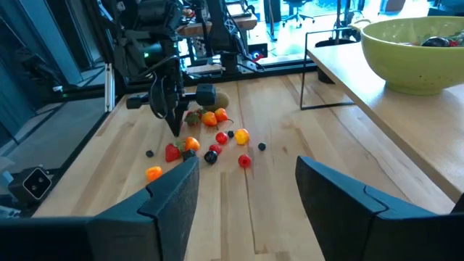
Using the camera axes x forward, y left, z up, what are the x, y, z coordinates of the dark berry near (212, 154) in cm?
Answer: [44.1, 3.5, -4.5]
